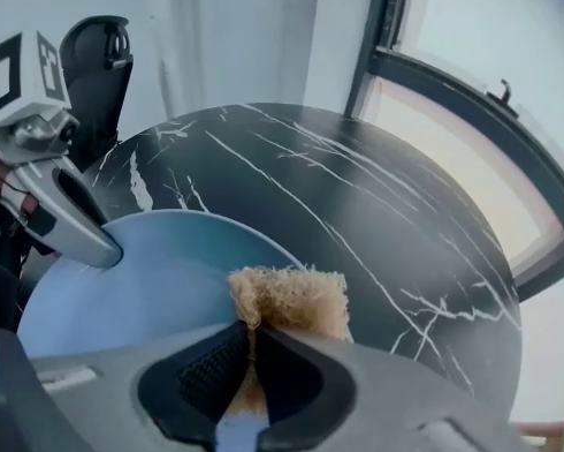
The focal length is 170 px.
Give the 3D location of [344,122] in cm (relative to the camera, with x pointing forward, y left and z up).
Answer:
(39.2, -15.9, 25.2)

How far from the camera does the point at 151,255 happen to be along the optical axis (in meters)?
0.119

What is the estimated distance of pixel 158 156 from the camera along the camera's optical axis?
227 mm

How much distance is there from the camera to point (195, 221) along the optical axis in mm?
123

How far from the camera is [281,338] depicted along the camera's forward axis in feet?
0.265

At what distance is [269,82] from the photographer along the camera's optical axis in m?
0.490

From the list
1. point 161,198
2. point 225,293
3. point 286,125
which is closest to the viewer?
point 225,293

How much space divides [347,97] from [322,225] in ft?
2.122

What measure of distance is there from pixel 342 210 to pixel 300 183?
5.9 centimetres

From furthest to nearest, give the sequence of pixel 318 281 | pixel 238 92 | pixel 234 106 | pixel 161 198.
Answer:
pixel 238 92
pixel 234 106
pixel 161 198
pixel 318 281

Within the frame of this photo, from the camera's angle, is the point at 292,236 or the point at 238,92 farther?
the point at 238,92

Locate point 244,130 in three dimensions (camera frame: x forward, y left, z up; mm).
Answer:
(299, 66, 180)

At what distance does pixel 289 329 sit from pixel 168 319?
0.100 meters

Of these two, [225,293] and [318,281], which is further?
[225,293]

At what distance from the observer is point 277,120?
348mm

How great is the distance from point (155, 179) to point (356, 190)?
265 mm

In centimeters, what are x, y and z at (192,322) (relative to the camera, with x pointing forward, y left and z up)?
(11.3, 6.8, -7.6)

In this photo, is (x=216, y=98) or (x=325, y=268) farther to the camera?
(x=216, y=98)

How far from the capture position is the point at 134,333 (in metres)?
0.100

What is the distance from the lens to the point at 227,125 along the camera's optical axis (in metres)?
0.314

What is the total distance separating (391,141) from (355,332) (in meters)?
0.427

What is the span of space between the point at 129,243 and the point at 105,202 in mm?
124

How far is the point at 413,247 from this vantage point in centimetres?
17.4
